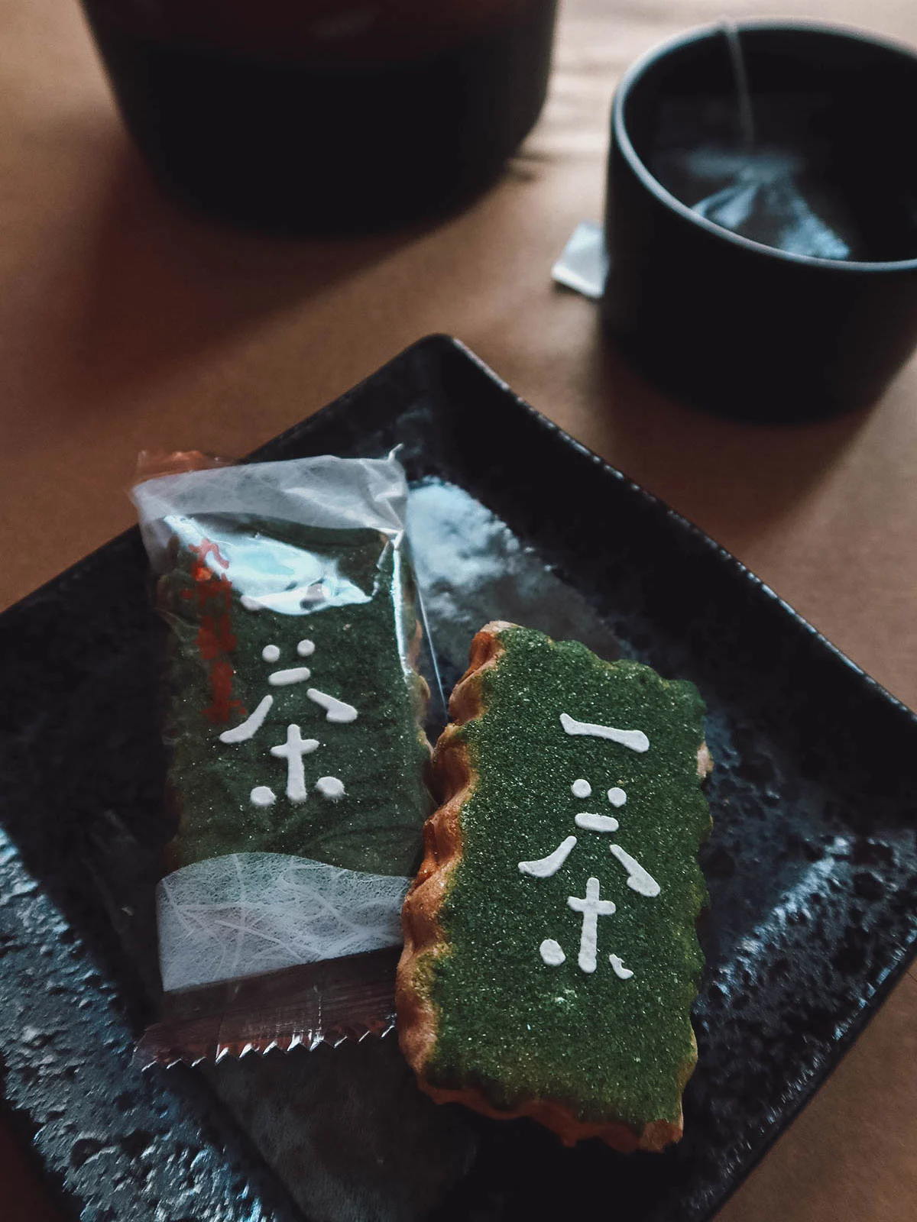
Let me know the depth of the wrapped matcha cracker. Reply in plain English.
Looks like 235 millimetres.
Let me know the depth of point (700, 601). Reply in plain English.
Looks like 274 millimetres.
Let me know the depth of point (839, 75). Reply in plain English.
Looks like 300 millimetres.
